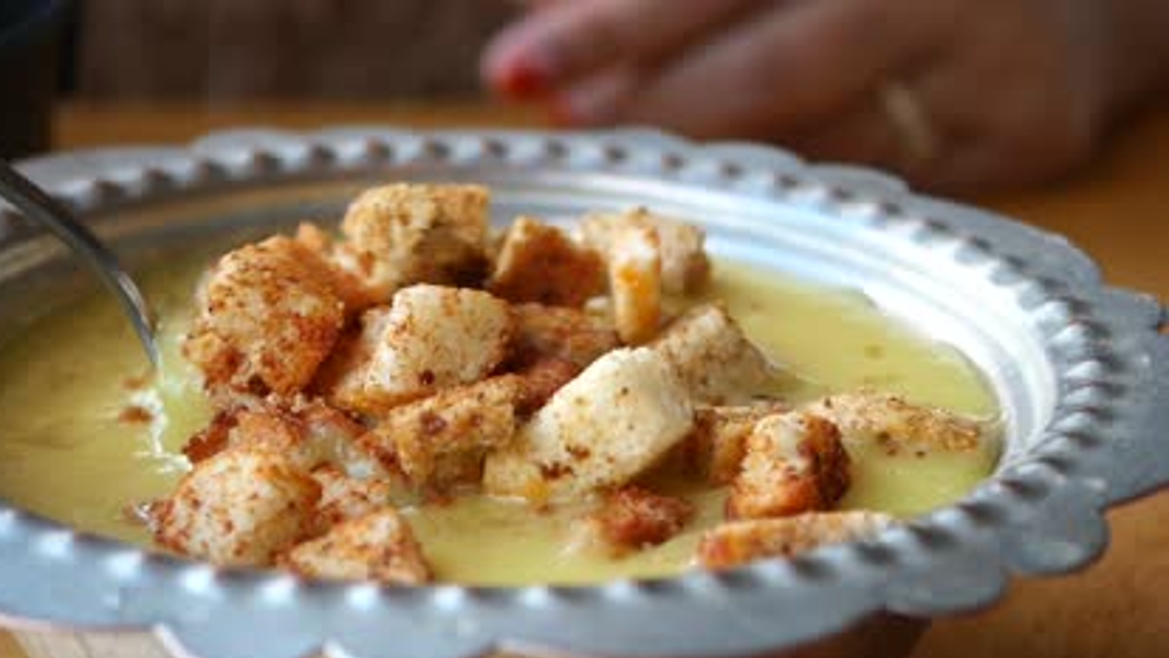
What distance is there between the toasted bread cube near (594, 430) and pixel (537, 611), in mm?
49 millimetres
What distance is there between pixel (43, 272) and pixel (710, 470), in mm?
102 millimetres
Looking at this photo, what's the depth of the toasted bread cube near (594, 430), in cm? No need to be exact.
34 centimetres
